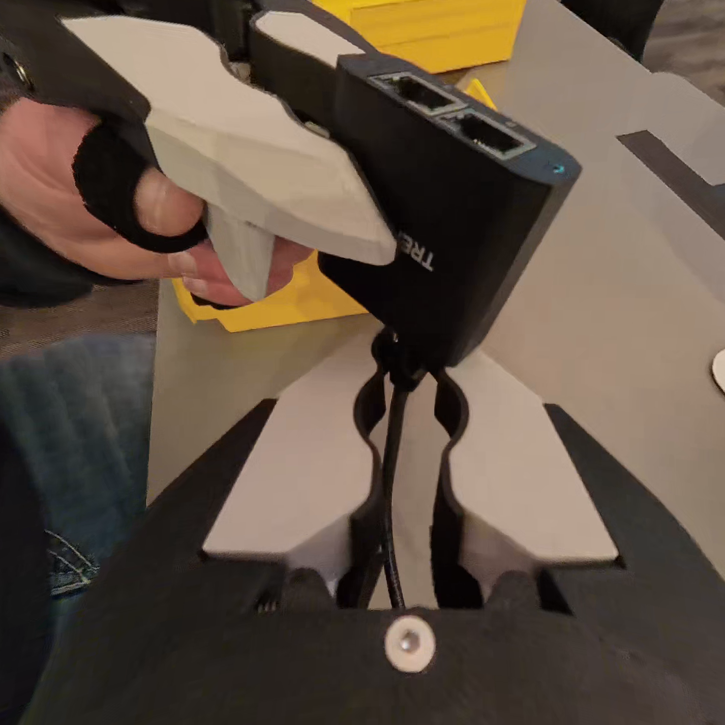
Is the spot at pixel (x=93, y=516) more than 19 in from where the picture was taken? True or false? False.
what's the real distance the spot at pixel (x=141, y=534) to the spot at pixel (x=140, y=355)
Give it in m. It comes to 0.384 m.
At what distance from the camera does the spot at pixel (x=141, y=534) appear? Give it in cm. About 7.0 cm.
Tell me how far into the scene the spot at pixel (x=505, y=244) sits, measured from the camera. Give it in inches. 2.9 in, roughly.
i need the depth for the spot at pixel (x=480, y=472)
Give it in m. Roughly 0.075 m from the viewpoint.
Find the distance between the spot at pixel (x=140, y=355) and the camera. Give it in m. The depth is 0.413 m.
